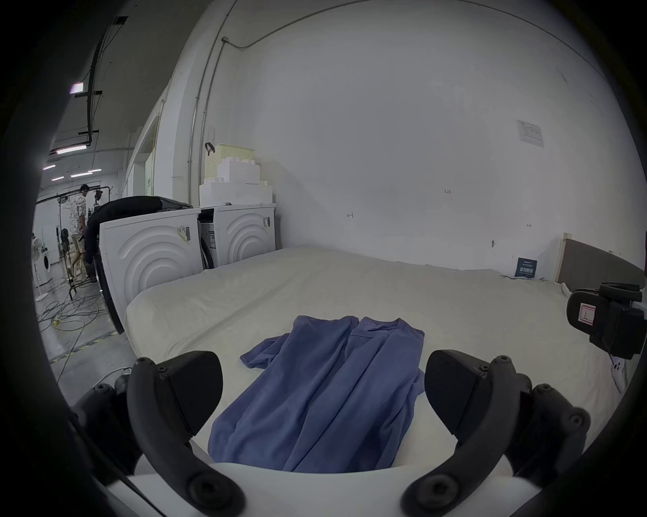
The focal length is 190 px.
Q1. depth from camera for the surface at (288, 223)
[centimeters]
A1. 157.0 centimeters

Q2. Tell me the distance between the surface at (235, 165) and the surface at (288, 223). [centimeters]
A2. 65.1 centimeters

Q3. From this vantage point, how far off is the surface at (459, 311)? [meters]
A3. 0.514 meters

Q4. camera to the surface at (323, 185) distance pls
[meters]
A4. 1.344 meters

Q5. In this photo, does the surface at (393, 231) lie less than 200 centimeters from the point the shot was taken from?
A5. yes

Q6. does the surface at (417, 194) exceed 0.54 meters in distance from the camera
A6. yes

